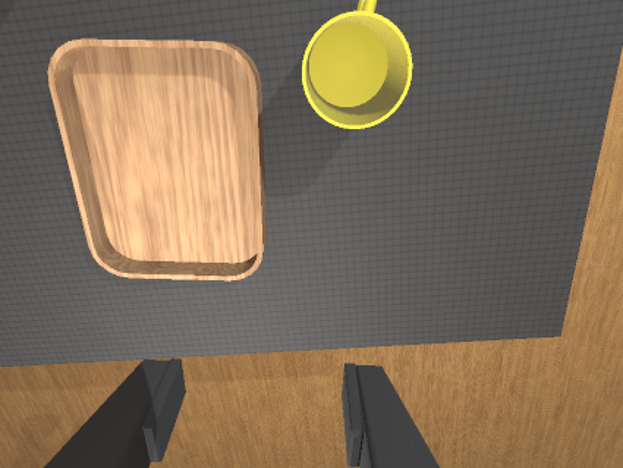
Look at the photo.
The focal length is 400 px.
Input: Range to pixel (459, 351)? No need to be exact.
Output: 162 centimetres.
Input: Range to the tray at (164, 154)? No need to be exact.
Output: 47 centimetres.
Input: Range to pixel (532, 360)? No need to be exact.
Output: 163 centimetres.
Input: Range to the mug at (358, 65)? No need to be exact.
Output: 42 centimetres.
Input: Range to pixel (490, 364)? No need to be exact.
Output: 164 centimetres.
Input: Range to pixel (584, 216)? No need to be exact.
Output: 50 centimetres.
